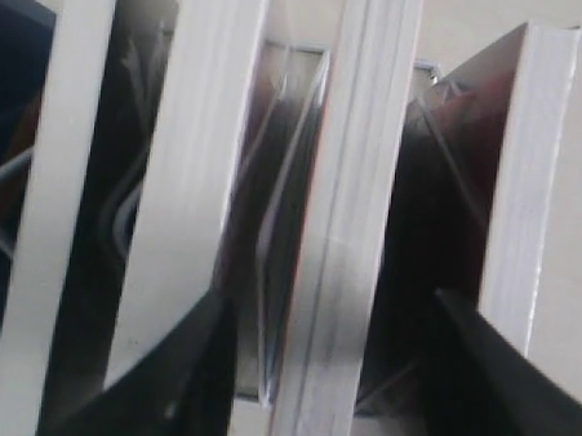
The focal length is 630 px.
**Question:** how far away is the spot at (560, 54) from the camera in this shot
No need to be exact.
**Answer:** roughly 13 cm

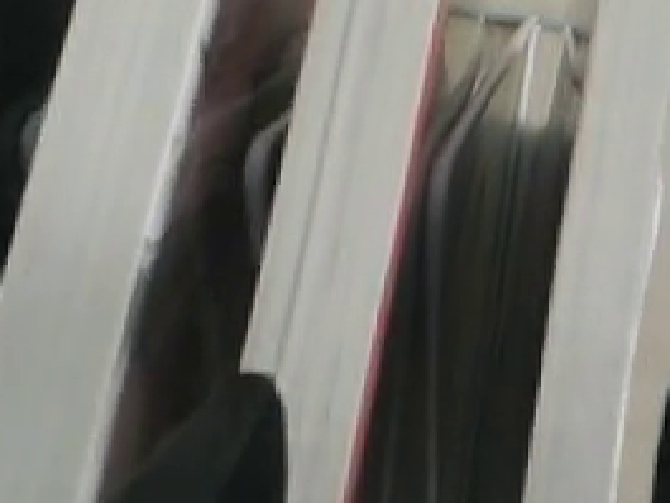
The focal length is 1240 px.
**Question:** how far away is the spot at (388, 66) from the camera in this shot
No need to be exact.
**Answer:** roughly 17 cm

